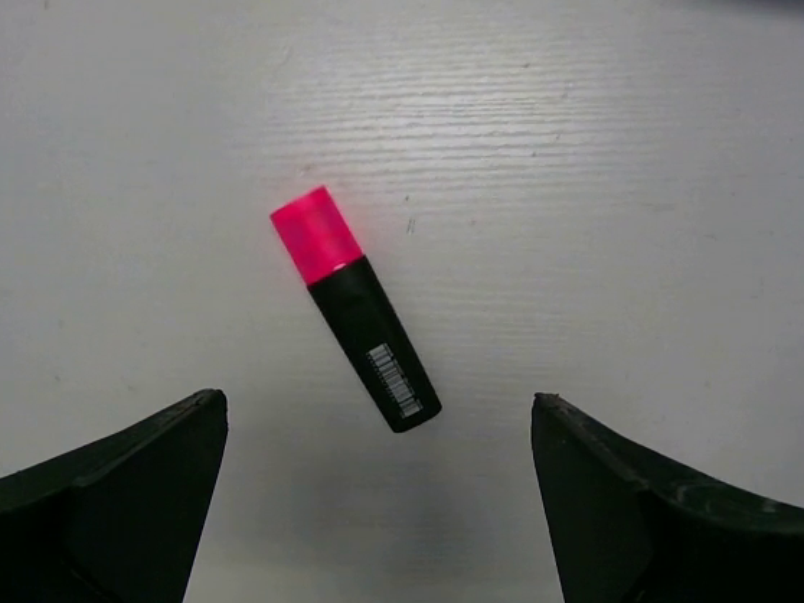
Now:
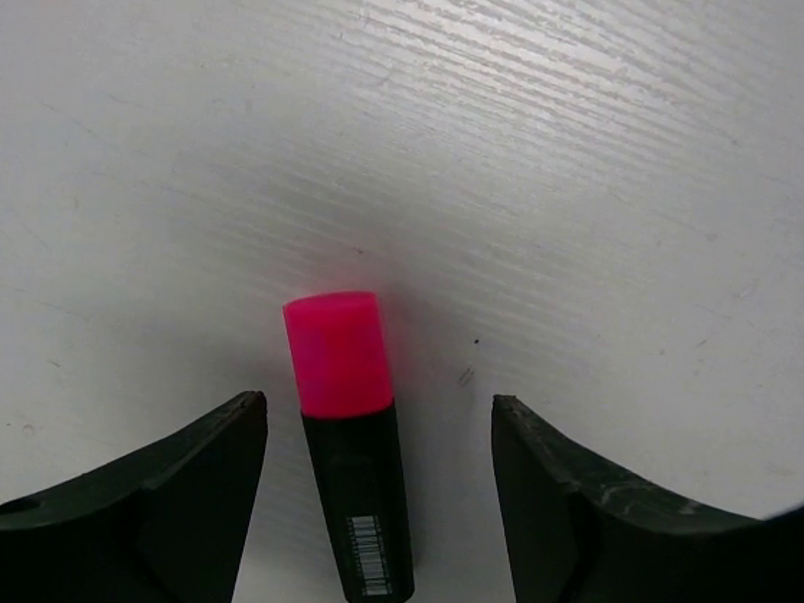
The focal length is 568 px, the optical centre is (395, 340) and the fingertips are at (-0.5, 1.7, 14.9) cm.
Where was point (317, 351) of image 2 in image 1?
[299, 233]
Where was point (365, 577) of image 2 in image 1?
[398, 401]
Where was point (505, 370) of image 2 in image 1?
[435, 211]
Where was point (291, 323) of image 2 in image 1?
[277, 224]
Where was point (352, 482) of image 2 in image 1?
[357, 320]
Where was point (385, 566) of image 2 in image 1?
[408, 385]
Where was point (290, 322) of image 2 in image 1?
[276, 223]
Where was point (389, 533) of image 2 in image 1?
[401, 355]
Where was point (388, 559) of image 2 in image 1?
[408, 378]
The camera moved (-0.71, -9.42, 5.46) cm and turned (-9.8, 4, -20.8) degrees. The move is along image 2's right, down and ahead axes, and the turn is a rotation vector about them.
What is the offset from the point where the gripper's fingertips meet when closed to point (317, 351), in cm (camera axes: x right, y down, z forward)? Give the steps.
Same point in image 1: (299, 233)
Lens distortion: small
With the camera's turn undone = (299, 233) rotated by (9.8, -4, 20.8) degrees = (318, 91)
Parallax in y = 91 - 351 = -260 px
Pixels from centre = 91 - 340 = -249 px
Depth = (focal length * move down - pixels from centre * move ahead) / parallax = (568 * (-9.42) - (-249) * 5.46) / (-260) = (-5350.56 - (-1359.54)) / (-260) = -3991.02 / (-260) = 15.4 cm
Right of the camera = (x - centre x) * depth / focal length = (317 - 395) * 15.4 / 568 = -2.1 cm
Down from the camera = (y - centre y) * depth / focal length = (351 - 340) * 15.4 / 568 = 0.3 cm
From the fingertips = (right, down, depth) - fingertips = (-2.1, 0.3, 15.4) - (-0.5, 1.7, 14.9) = (-1.6, -1.4, 0.5) cm
Between the fingers? maybe
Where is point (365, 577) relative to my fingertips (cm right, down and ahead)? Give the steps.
Same point in image 1: (398, 401)
Lens distortion: small
With the camera's turn undone = (398, 401) rotated by (9.8, -4, 20.8) degrees = (355, 296)
Parallax in y = 296 - 577 = -281 px
Pixels from centre = 296 - 340 = -44 px
Depth = (focal length * move down - pixels from centre * move ahead) / parallax = (568 * (-9.42) - (-44) * 5.46) / (-281) = (-5350.56 - (-240.24)) / (-281) = -5110.32 / (-281) = 18.2 cm
Right of the camera = (x - centre x) * depth / focal length = (365 - 395) * 18.2 / 568 = -1.0 cm
Down from the camera = (y - centre y) * depth / focal length = (577 - 340) * 18.2 / 568 = 7.6 cm
From the fingertips = (right, down, depth) - fingertips = (-1.0, 7.6, 18.2) - (-0.5, 1.7, 14.9) = (-0.5, 5.9, 3.3) cm
Between the fingers? no
